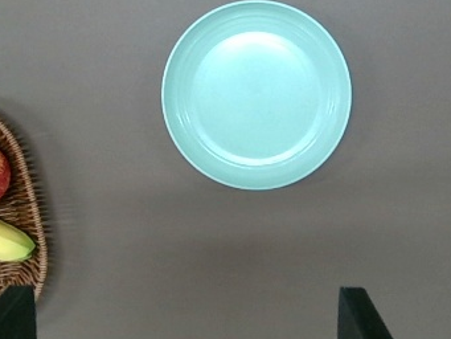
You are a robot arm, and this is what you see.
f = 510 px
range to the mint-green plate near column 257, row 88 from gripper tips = 39.7 cm
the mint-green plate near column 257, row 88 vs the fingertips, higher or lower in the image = higher
